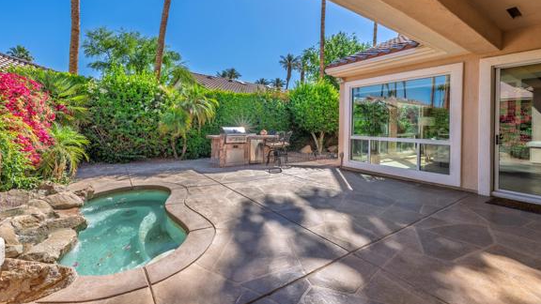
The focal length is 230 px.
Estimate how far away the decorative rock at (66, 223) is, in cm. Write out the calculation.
Opposite edges: (46, 223), (86, 223)
Actual span: about 49.3 cm
Span in the image = 86 - 46 = 40 px
Depth = focal length * actual span / span in the image = 230 * 49.3 / 40 = 283.5 cm
